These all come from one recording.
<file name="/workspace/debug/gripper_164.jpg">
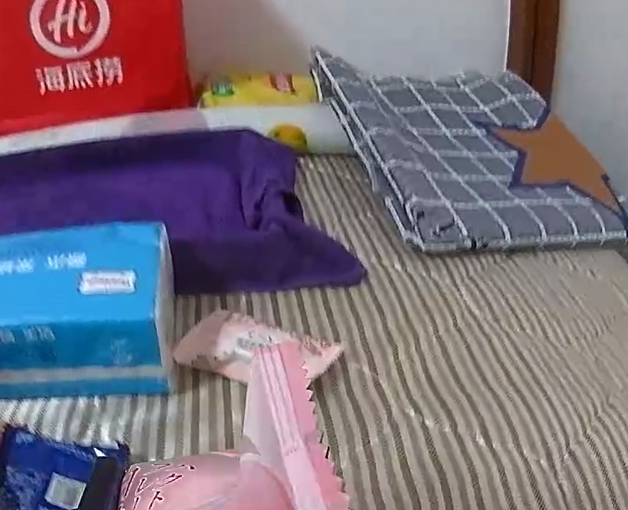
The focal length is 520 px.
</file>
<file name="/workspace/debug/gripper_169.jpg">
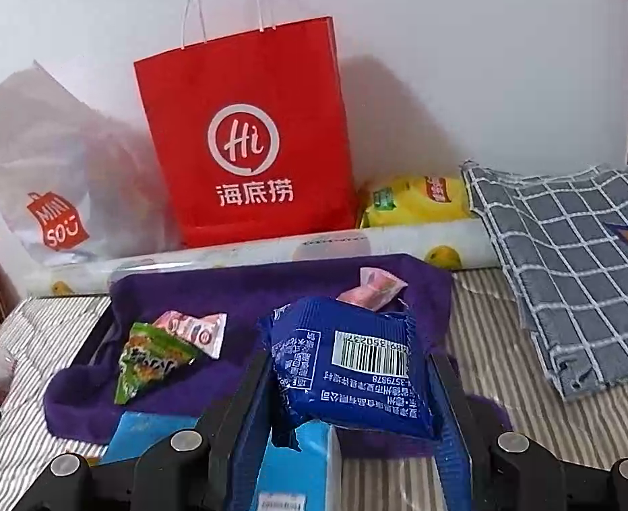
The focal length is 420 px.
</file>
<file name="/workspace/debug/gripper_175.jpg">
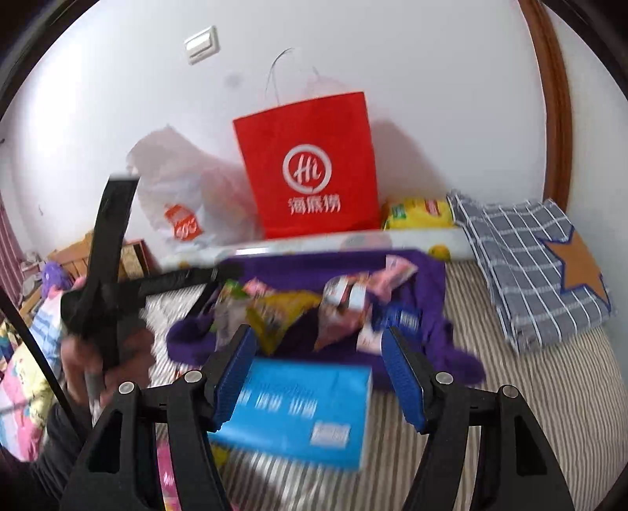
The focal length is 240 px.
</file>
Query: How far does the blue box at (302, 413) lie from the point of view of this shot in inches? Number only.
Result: 6.2
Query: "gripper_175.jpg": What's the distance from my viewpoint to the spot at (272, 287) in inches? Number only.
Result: 15.0
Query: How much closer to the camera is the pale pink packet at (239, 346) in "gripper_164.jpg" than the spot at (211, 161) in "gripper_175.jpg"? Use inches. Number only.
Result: 6.7
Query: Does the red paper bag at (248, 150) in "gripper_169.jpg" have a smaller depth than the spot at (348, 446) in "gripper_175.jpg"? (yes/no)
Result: no
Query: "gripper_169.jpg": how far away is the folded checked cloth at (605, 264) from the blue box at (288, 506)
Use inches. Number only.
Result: 14.6
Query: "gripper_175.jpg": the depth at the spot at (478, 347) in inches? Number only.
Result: 8.9
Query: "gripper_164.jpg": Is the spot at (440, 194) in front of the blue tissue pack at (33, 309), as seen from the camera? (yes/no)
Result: no
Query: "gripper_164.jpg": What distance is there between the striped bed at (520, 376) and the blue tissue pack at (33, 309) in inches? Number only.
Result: 10.3
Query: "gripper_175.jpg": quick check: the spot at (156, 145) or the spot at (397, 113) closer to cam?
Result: spot at (156, 145)
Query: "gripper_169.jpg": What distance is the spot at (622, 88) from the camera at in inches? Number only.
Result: 18.2
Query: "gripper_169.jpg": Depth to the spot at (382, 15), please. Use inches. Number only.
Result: 18.4
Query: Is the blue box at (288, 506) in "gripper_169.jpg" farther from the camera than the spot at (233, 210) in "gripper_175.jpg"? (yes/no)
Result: no
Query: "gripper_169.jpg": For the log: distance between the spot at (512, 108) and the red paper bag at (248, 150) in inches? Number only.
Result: 14.4
